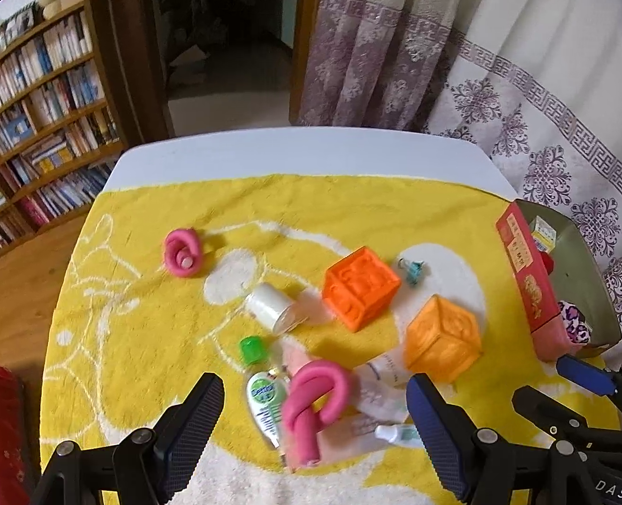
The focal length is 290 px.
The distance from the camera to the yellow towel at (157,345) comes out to 25.3 centimeters.
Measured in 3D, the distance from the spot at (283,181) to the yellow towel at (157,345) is 27.7 centimeters.
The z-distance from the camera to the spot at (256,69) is 242.6 centimeters.
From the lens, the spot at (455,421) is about 7.1 centimeters away.
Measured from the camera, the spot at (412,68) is 53.6 centimeters away.
